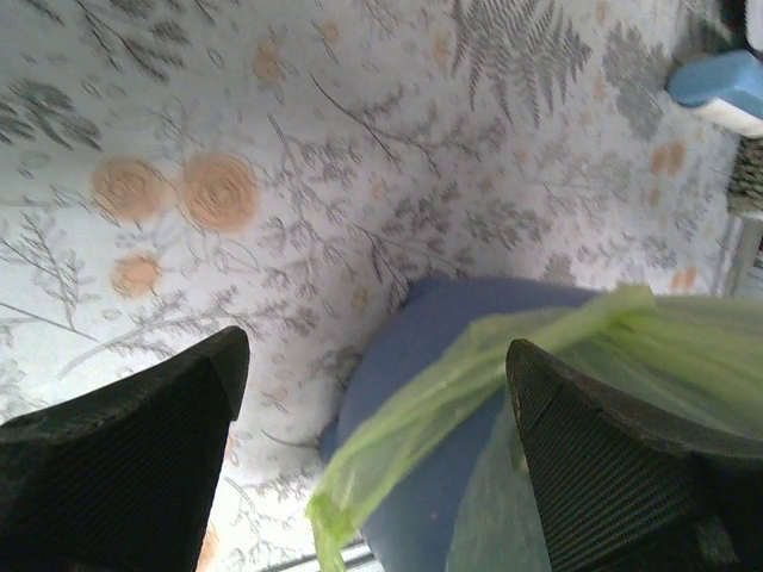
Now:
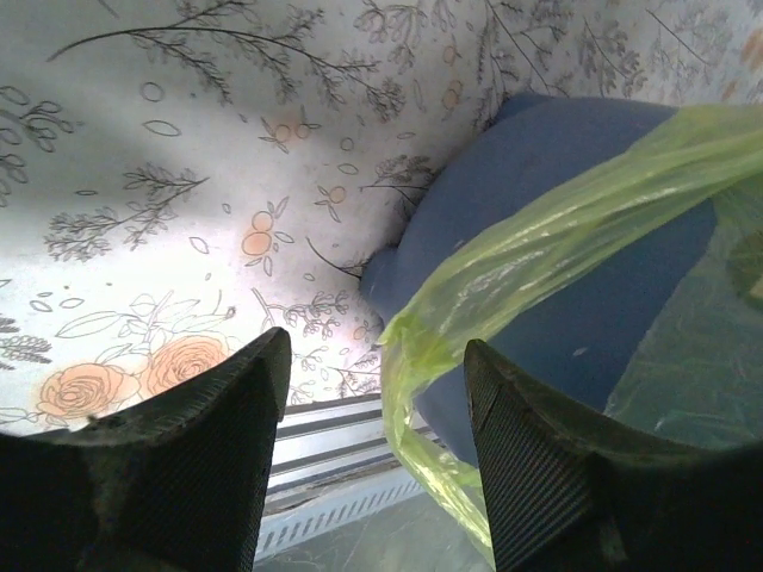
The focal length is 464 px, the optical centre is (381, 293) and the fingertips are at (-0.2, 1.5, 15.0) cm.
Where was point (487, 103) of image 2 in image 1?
[394, 293]
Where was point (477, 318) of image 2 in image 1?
[367, 492]
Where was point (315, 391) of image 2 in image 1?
[301, 546]
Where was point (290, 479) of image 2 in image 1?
out of view
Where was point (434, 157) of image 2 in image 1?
[357, 344]
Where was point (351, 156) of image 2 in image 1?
[284, 365]
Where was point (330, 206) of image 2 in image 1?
[276, 403]
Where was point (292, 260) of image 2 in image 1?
[254, 449]
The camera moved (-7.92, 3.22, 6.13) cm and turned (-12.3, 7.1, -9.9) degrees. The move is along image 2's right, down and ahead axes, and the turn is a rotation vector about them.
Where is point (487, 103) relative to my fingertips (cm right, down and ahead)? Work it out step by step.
Same point in image 1: (394, 293)
Lens distortion: small
Without the rotation = (394, 293) rotated by (12.3, -7.1, 9.9) degrees = (345, 189)
Parallax in x = 345 - 487 = -142 px
Pixels from centre = 345 - 381 = -36 px
Depth = (focal length × move right - pixels from centre × move ahead) / parallax = (464 × (-7.92) - (-36) × 6.13) / (-142) = (-3674.88 - (-220.68)) / (-142) = -3454.2 / (-142) = 24.3 cm
Right of the camera ≈ 5.6 cm
Down from the camera ≈ -10.1 cm
Offset = (right, down, depth) - fingertips = (5.6, -10.1, 24.3) - (-0.2, 1.5, 15.0) = (5.8, -11.6, 9.3) cm
Between the fingers? no
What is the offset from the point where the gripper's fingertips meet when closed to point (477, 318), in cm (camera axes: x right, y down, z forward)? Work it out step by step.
Same point in image 1: (367, 492)
Lens distortion: small
Without the rotation = (367, 492) rotated by (12.3, -7.1, 9.9) degrees = (288, 375)
Parallax in x = 288 - 477 = -189 px
Pixels from centre = 288 - 381 = -93 px
Depth = (focal length × move right - pixels from centre × move ahead) / parallax = (464 × (-7.92) - (-93) × 6.13) / (-189) = (-3674.88 - (-570.09)) / (-189) = -3104.79 / (-189) = 16.4 cm
Right of the camera = (x - centre x) × depth / focal length = (477 - 381) × 16.4 / 464 = 3.4 cm
Down from the camera = (y - centre y) × depth / focal length = (318 - 293) × 16.4 / 464 = 0.9 cm
Offset = (right, down, depth) - fingertips = (3.4, 0.9, 16.4) - (-0.2, 1.5, 15.0) = (3.6, -0.6, 1.4) cm
Between the fingers? maybe
